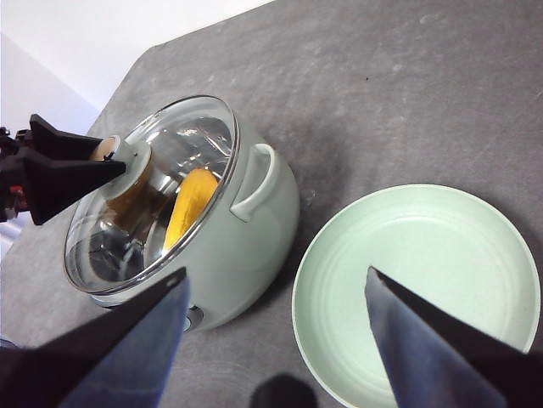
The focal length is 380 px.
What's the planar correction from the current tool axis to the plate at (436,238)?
14.2 cm right, 8.2 cm down.
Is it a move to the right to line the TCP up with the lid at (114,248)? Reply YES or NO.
NO.
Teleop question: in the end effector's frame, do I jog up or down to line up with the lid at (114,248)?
Down.
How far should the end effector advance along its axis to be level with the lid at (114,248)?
29.6 cm.
